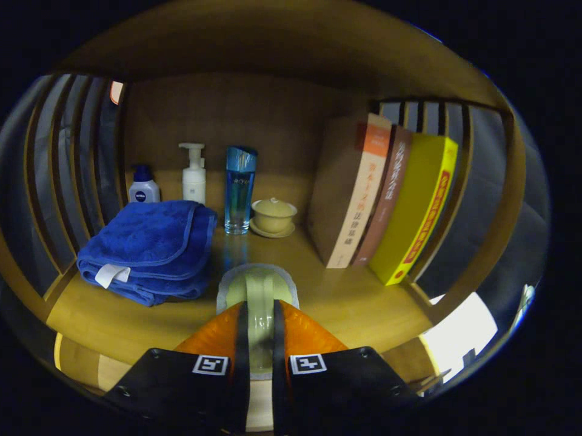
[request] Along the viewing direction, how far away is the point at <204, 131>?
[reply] About 329 mm.
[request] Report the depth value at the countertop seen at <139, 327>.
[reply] About 136 mm.
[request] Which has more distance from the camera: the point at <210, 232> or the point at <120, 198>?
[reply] The point at <120, 198>.
